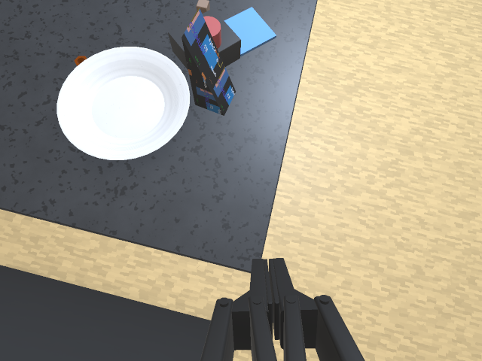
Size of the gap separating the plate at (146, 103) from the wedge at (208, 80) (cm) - 0.6cm
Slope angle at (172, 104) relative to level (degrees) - 24°
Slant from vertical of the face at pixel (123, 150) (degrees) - 62°
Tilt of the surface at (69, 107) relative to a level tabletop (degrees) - 28°
